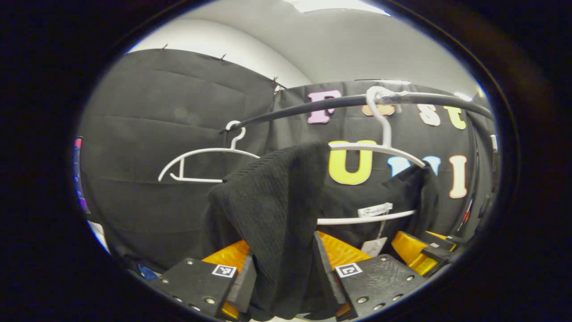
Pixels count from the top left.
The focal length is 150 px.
viewer distance to the surface at (239, 211): 10.0 cm
nearer the camera, the surface at (255, 146) or the surface at (369, 69): the surface at (255, 146)
the surface at (268, 236)/the surface at (178, 188) closer to camera: the surface at (268, 236)
camera depth of the surface at (286, 120): 118.8 cm
point-to-point distance the surface at (178, 188)–the surface at (239, 211): 82.4 cm
the surface at (270, 111) range from camera: 128.2 cm
